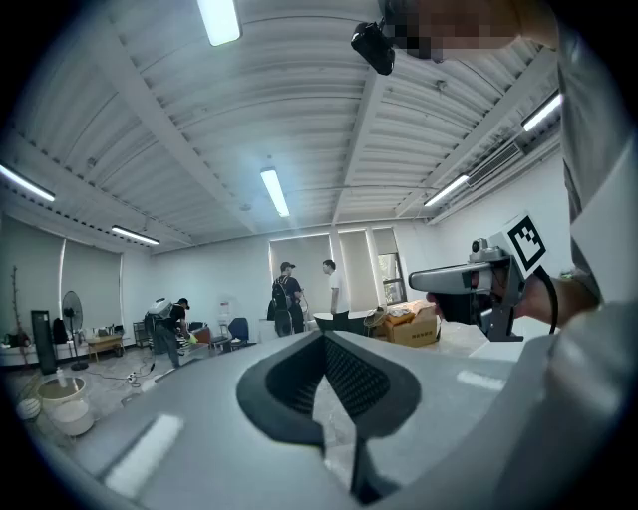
Of the two, the spot at pixel (295, 178) and the spot at pixel (312, 310), the one nearest the camera is the spot at pixel (295, 178).
Ranking the spot at pixel (277, 305) and the spot at pixel (398, 218) by depth, the farther comes out as the spot at pixel (398, 218).
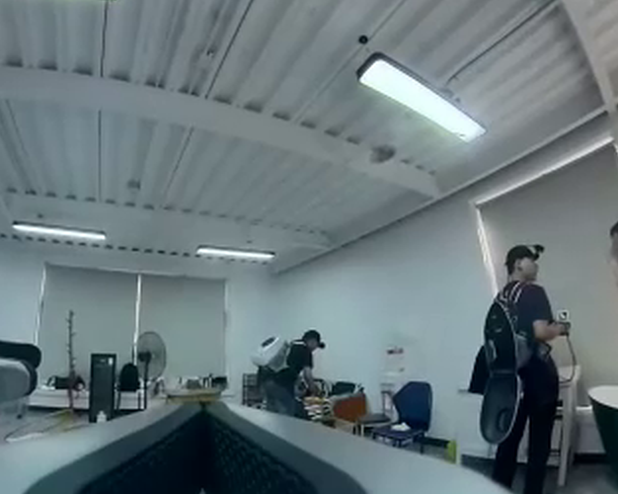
Of the two, the spot at pixel (137, 396) and the spot at pixel (461, 242), the one nearest the camera is the spot at pixel (461, 242).
Ranking the spot at pixel (309, 137) and the spot at pixel (468, 218) by depth, the farther comes out as the spot at pixel (468, 218).
